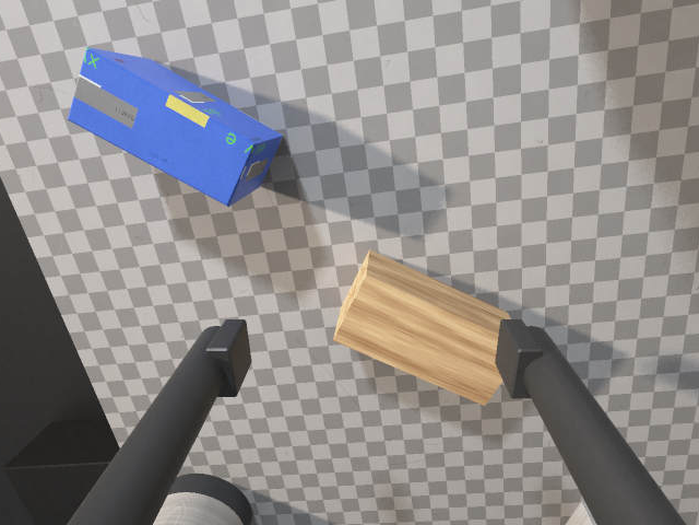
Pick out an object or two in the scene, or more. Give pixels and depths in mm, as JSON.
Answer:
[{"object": "box", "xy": [173, 125], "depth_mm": 159}, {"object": "block", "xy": [422, 327], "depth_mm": 191}]

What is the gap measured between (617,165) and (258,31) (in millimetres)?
176

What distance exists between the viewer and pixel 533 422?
0.810ft

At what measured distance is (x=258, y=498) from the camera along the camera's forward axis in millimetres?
290

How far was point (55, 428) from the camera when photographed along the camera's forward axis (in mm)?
1534

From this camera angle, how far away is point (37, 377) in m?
1.51

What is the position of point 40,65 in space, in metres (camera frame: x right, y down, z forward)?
(-0.146, -0.093, 0.199)

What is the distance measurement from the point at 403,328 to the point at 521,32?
13.9 cm

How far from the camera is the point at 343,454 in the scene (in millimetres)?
269

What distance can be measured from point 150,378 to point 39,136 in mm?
148

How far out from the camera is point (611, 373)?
230mm

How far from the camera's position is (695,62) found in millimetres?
173

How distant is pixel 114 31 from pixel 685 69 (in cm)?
25.3

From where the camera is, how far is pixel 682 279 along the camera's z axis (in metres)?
0.21

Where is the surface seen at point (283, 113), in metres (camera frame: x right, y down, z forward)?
(-0.031, -0.071, 0.197)
